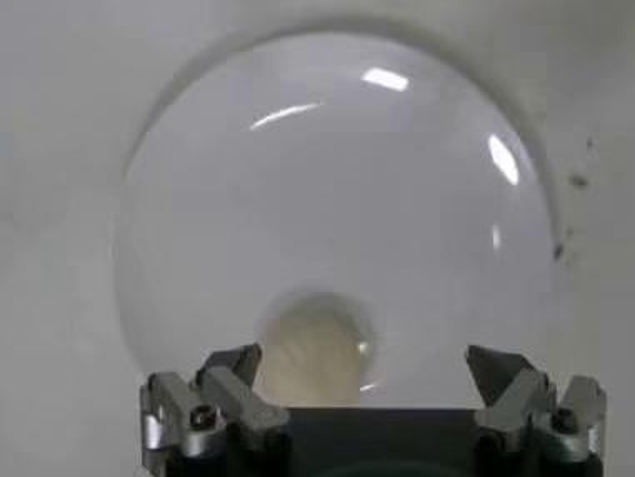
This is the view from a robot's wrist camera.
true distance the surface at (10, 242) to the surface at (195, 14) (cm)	21
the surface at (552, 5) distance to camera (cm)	40
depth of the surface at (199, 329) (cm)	41
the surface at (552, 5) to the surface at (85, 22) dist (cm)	34
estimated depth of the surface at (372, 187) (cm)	40
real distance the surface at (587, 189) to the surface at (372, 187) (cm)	17
